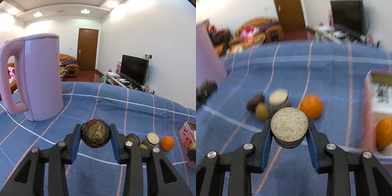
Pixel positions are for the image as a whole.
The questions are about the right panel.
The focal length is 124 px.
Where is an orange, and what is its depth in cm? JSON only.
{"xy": [311, 106], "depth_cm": 17.8}
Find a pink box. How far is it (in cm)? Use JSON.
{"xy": [369, 113], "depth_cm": 12.5}
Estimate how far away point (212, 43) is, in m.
3.221
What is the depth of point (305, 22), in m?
3.824
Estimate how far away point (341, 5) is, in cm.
127.8
